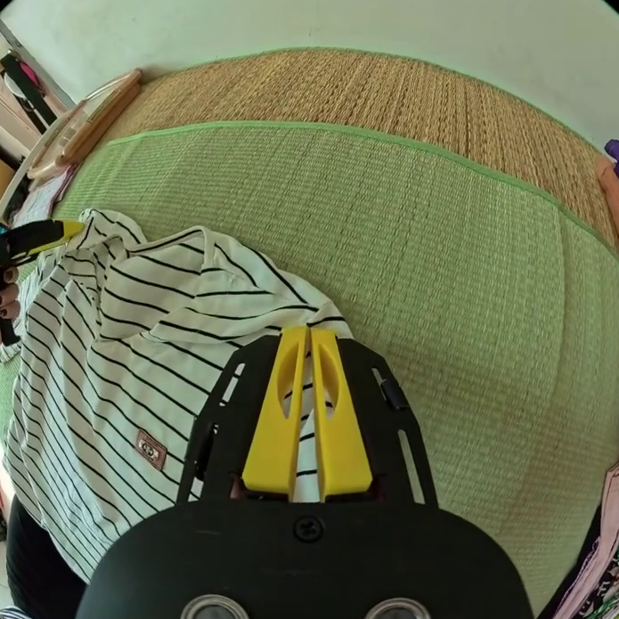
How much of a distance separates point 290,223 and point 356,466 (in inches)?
8.16

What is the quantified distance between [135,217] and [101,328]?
145 millimetres

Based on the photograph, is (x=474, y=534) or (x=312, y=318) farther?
(x=312, y=318)

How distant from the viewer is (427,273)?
0.632 feet

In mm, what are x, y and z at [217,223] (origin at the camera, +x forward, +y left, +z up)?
(237, 92, 88)

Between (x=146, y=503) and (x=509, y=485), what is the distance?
0.338m

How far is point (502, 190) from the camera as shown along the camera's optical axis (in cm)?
20.1

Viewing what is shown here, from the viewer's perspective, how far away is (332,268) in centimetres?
20.6

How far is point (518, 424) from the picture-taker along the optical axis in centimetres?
14.4

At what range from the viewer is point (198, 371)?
0.645 feet

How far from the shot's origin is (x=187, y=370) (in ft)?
0.653

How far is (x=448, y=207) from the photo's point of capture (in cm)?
20.5

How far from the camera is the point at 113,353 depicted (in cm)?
21.4

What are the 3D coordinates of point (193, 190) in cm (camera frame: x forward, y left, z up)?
(25.7, 13.3, 14.1)

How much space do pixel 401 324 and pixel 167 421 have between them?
0.715ft

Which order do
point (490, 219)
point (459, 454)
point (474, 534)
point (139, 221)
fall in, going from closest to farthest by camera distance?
point (474, 534) < point (459, 454) < point (490, 219) < point (139, 221)

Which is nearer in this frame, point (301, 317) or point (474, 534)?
point (474, 534)

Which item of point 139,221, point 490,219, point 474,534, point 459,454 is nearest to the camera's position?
point 474,534

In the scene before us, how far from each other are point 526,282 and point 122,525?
492mm

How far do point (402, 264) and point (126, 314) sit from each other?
270 mm

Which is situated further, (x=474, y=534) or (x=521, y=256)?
(x=521, y=256)

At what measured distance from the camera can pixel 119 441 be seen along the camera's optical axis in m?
0.192

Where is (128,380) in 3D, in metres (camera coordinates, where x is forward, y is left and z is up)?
(0.206, 0.183, -0.067)
